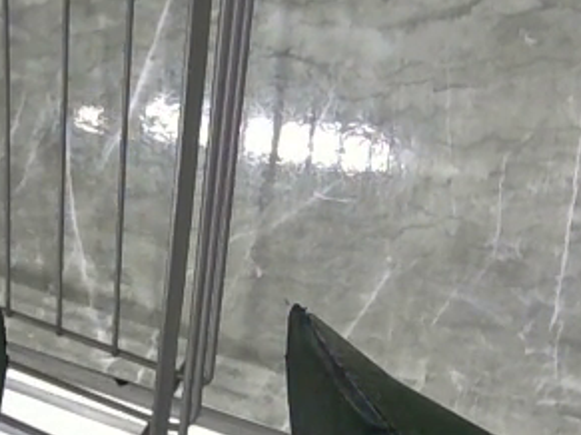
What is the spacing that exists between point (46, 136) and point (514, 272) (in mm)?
205

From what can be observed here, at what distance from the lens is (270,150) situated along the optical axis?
1.025 feet

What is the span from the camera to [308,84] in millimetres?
300

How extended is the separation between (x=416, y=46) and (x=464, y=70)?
1.8 centimetres

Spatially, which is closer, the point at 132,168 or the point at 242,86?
the point at 242,86

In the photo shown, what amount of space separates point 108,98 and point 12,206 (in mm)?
81

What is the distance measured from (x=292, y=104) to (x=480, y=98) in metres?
0.068

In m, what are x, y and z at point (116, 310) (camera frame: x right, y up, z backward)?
(-0.081, -0.043, -0.360)

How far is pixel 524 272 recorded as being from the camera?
29.4cm

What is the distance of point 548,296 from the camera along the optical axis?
0.963ft

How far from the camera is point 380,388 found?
10.4 centimetres

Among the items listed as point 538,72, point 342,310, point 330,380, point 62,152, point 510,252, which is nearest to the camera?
point 330,380

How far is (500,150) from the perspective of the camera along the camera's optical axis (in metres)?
0.284

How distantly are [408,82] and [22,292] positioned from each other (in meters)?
0.216

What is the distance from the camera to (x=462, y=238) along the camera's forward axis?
298 mm

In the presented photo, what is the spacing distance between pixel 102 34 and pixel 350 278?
0.143 m

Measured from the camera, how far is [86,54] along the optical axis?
328mm

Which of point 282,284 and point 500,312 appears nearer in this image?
point 500,312

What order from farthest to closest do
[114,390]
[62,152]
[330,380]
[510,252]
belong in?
[114,390] > [62,152] > [510,252] > [330,380]

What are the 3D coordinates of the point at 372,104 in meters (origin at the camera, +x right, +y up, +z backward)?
(0.029, 0.041, -0.294)

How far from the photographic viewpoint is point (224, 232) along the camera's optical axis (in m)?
0.327

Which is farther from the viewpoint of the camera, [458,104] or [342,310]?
[342,310]

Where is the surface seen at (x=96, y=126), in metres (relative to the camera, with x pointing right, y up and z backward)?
(-0.085, 0.040, -0.336)
